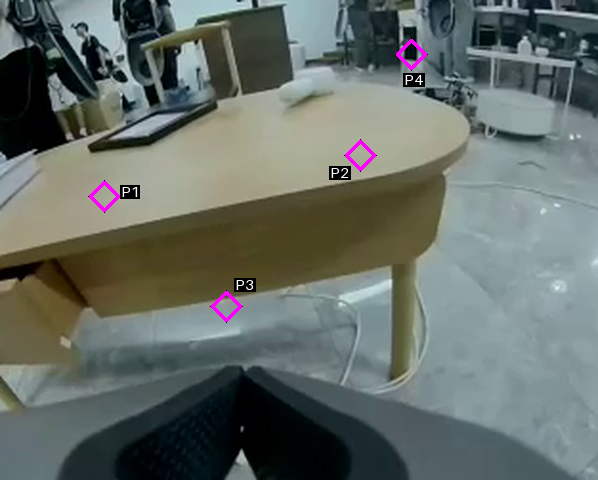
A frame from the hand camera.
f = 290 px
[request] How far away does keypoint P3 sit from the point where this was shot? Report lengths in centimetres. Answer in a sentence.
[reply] Seen from the camera, keypoint P3 lies at a depth of 69 cm.
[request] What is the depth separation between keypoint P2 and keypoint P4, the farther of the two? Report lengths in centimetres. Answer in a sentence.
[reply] Compared with keypoint P2, keypoint P4 is farther from the lens by 294 cm.
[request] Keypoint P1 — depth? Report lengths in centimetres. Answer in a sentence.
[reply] The distance from the camera to keypoint P1 comes out to 24 cm.
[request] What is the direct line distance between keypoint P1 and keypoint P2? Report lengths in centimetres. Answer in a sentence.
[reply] Keypoint P1 and keypoint P2 sit about 25 cm from each other.
